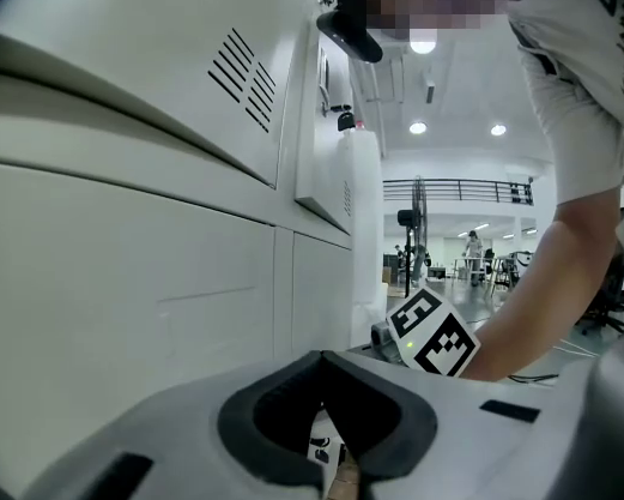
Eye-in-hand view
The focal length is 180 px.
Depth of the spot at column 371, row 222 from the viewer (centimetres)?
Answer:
Maybe 45 centimetres.
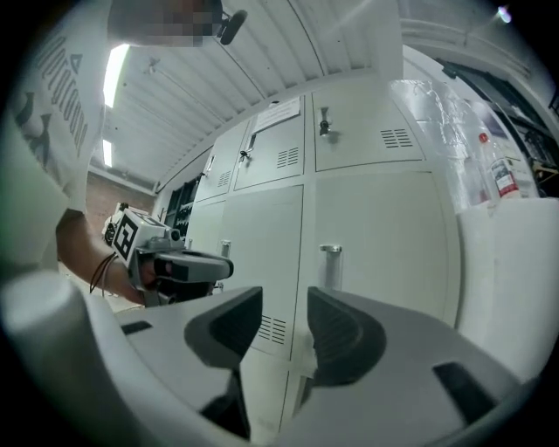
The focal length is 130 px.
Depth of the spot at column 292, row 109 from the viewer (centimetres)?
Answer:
Maybe 42 centimetres.
